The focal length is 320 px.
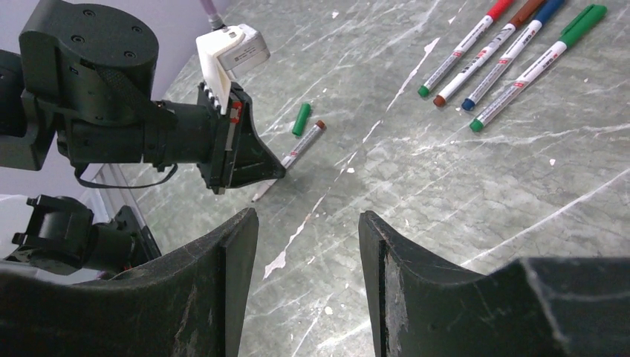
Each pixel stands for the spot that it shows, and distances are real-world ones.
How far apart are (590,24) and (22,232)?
0.61 metres

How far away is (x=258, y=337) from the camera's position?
0.33 meters

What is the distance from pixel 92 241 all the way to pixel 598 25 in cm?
61.9

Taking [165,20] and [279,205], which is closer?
[279,205]

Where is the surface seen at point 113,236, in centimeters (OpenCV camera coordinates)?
(-30.2, 8.7, 46.6)

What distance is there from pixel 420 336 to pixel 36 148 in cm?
28.7

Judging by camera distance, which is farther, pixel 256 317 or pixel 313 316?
pixel 256 317

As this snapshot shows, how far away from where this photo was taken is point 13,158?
0.23m

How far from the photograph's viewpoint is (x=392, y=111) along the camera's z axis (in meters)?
0.35

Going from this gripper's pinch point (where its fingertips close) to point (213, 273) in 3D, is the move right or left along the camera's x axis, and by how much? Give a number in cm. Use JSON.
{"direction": "left", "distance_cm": 2.3}

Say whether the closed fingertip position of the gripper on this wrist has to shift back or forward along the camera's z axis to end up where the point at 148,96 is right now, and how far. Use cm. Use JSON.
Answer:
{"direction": "forward", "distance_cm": 8.7}

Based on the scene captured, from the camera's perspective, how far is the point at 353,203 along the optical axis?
331 millimetres

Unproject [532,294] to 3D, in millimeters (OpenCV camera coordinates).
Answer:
(22, 12, 33)

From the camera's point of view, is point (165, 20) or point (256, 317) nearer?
point (256, 317)

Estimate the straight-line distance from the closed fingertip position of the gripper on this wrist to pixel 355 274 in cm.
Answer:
17.1

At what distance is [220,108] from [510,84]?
263mm

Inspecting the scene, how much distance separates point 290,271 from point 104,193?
1.673ft

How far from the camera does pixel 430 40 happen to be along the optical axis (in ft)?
1.18

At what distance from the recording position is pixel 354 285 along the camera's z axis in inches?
11.68

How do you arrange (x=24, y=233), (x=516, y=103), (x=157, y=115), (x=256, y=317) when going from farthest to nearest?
1. (x=24, y=233)
2. (x=256, y=317)
3. (x=516, y=103)
4. (x=157, y=115)

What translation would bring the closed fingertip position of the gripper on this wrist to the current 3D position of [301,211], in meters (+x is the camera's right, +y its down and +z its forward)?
(-0.016, 0.020, 0.213)

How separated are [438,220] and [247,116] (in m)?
0.20

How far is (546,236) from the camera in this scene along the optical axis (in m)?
0.23

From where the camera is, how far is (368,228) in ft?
0.37

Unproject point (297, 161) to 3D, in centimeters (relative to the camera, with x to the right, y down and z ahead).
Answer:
(-2.8, -2.0, 39.6)

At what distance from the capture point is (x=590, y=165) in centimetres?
23.5

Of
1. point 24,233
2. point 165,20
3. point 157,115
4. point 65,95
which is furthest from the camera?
point 165,20
